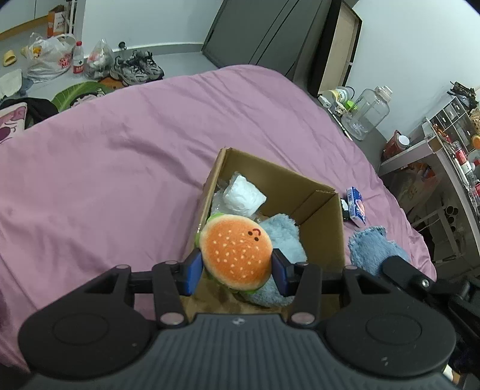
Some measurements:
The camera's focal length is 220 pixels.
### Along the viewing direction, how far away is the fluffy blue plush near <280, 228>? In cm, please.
About 22.5 cm.

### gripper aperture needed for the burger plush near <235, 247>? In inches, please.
About 1.7 in.

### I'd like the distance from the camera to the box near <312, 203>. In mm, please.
About 279 mm.

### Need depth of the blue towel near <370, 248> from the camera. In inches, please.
About 5.6 in.

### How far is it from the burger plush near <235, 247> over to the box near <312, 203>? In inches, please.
About 7.1 in.

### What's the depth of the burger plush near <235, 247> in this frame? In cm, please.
About 13.1 cm.

